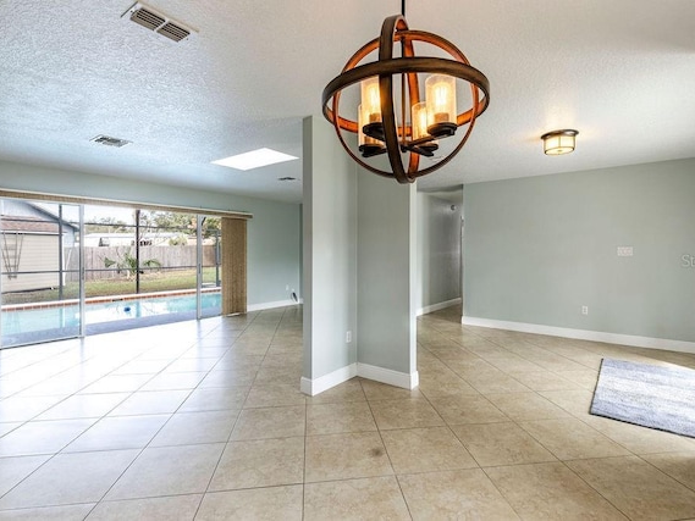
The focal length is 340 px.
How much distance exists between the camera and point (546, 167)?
481 centimetres

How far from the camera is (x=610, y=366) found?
376 centimetres

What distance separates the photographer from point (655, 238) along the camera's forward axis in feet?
14.6

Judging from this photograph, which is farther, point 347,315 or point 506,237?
point 506,237

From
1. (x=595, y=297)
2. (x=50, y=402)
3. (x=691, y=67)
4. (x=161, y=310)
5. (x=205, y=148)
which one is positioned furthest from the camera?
(x=161, y=310)

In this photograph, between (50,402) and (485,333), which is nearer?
(50,402)

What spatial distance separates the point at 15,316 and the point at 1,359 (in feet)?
4.67

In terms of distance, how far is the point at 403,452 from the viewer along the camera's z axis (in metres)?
2.23

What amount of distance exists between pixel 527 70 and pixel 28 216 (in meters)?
6.56

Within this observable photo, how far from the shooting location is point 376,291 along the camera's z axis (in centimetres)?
345

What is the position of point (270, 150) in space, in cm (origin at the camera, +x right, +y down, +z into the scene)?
(-92, -134, 415)

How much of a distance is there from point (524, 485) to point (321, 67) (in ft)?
9.33

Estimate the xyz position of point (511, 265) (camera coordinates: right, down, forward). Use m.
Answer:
(2.78, 0.08, 5.58)

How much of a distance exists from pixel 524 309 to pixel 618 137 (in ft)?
9.54

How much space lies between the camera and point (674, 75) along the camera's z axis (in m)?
2.22

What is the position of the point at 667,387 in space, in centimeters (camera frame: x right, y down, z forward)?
(314, 124, 316)

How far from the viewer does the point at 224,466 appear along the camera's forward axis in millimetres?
2127

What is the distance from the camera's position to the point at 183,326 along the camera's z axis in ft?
20.3

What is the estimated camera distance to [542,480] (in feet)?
6.29

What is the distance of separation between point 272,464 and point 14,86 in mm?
3240

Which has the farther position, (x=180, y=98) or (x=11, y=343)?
(x=11, y=343)

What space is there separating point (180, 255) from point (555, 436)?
927cm

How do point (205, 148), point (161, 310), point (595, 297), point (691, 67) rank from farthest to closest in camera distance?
point (161, 310) > point (595, 297) > point (205, 148) > point (691, 67)
